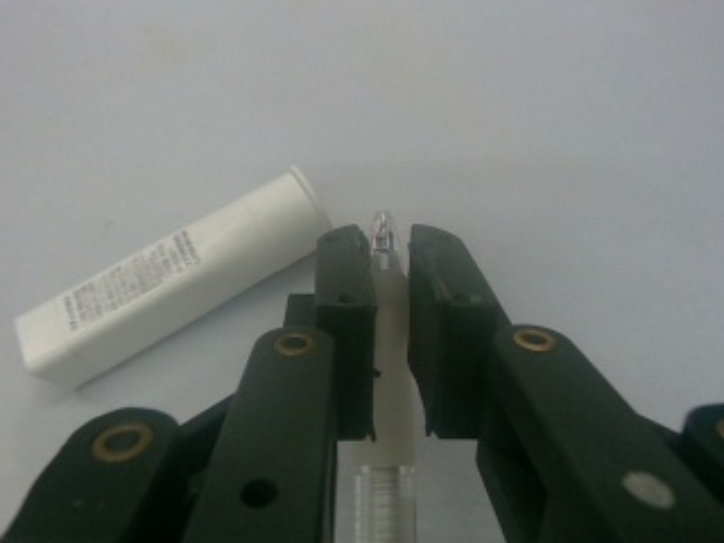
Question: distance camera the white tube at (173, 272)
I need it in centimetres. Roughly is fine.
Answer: 13 centimetres

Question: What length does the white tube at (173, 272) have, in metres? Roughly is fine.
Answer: 0.09 metres

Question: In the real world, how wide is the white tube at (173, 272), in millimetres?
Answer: 24 millimetres

